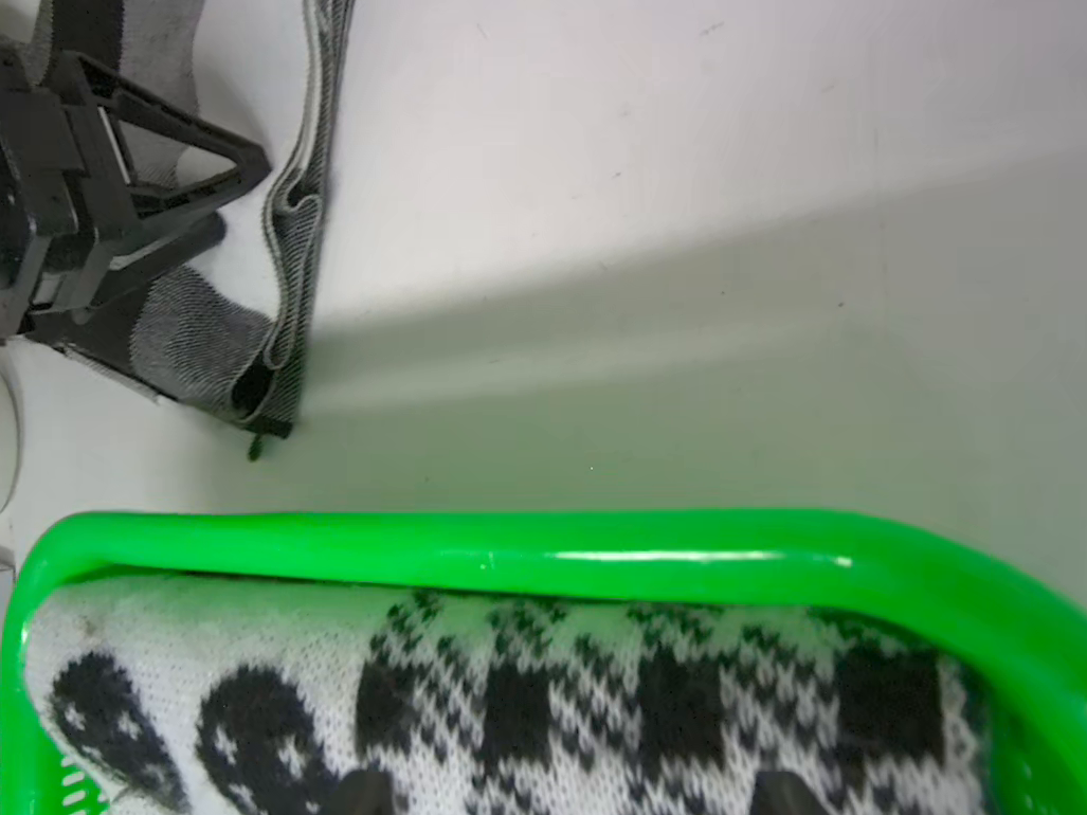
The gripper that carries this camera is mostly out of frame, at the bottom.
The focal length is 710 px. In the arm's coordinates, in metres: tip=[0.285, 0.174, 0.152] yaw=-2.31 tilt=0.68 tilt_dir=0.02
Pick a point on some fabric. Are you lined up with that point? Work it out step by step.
Fabric: at (575, 731)
Spot straight below the gripper: (683, 683)
Error right in the picture ≈ -0.023 m
Error up in the picture ≈ -0.013 m
Picture right, in the arm's axes = (cos(yaw), sin(yaw)) = (cos(-2.31), sin(-2.31)) = (-0.674, -0.739)
Picture up, in the arm's axes = (-sin(yaw), cos(yaw)) = (0.739, -0.674)
Move = error right × picture right + error up × picture up = -0.023 × (-0.674, -0.739) + (-0.013) × (0.739, -0.674) = (0.006, 0.026) m
New position = tip + move = (0.285, 0.174) + (0.006, 0.026) = (0.291, 0.200) m
Length of the move = √(0.006² + 0.026²) = 0.027 m
Lined up (within 0.02 m)? 0.027 ≥ 0.02, so no
